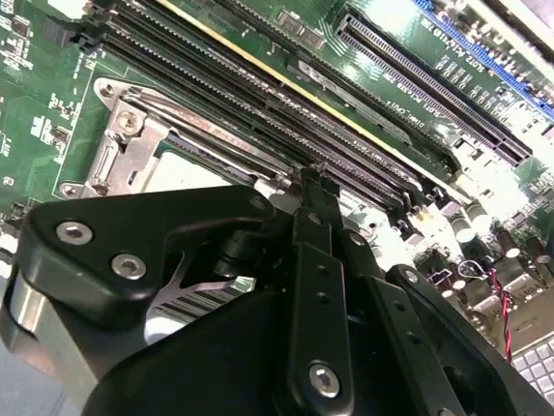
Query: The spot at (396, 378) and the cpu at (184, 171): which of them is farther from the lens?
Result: the cpu at (184, 171)
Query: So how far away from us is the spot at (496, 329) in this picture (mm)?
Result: approx. 189 mm
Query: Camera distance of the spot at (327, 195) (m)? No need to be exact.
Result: approx. 0.15 m
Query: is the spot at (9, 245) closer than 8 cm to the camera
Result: no
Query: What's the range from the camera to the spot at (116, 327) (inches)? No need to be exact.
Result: approx. 3 in
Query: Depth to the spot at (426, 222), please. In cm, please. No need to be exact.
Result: approx. 15 cm
